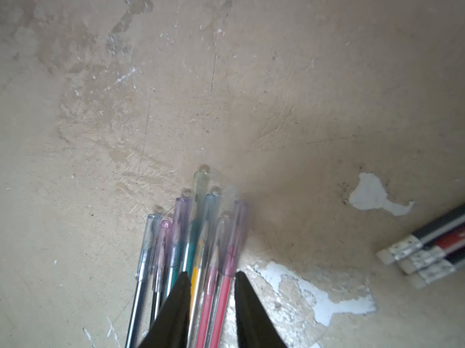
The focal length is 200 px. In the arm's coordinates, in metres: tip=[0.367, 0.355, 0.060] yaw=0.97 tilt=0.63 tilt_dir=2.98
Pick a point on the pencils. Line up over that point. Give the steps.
Pencils: at (224, 297)
Going straight down, the gripper lands at: (228, 259)
Offset right in the picture ≈ -0.003 m
Offset up in the picture ≈ -0.025 m
Picture right, in the arm's axes = (cos(yaw), sin(yaw)) = (cos(0.97), sin(0.97)) = (0.565, 0.825)
Picture up, in the arm's axes = (-sin(yaw), cos(yaw)) = (-0.825, 0.565)
Move = offset right × picture right + offset up × picture up = -0.003 × (0.565, 0.825) + (-0.025) × (-0.825, 0.565) = (0.019, -0.017) m
Target = tip + move = (0.367, 0.355) + (0.019, -0.017) = (0.386, 0.338) m
Length of the move = √(0.019² + (-0.017)²) = 0.025 m
Lined up to begin with (within 0.02 m)? 0.025 ≥ 0.02, so no
